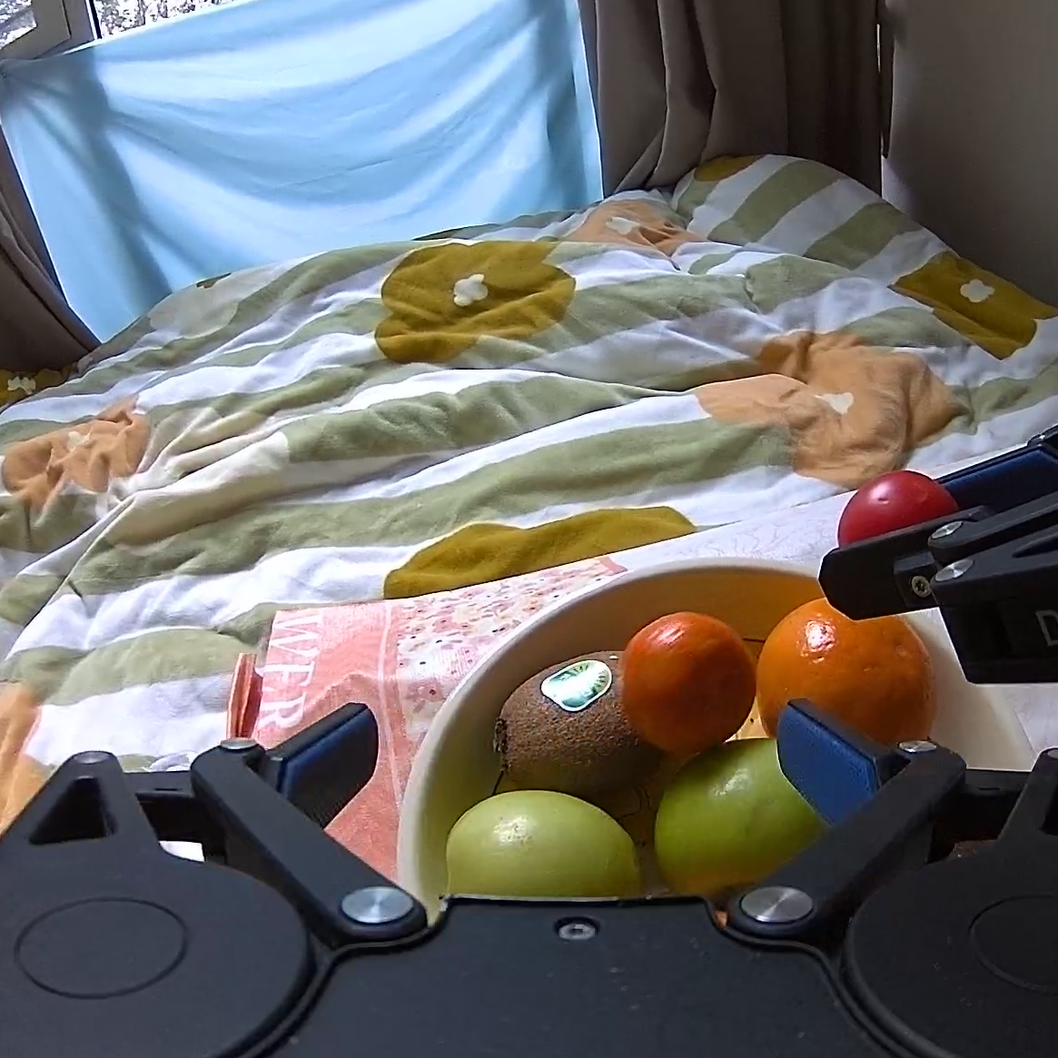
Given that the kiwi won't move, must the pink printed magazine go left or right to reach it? right
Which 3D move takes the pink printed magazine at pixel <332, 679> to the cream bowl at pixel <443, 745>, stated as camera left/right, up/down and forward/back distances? 6.1 cm to the right, 0.8 cm down and 6.4 cm back
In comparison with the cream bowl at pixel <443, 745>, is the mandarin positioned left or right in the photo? right
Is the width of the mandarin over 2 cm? yes
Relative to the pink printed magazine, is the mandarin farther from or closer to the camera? closer
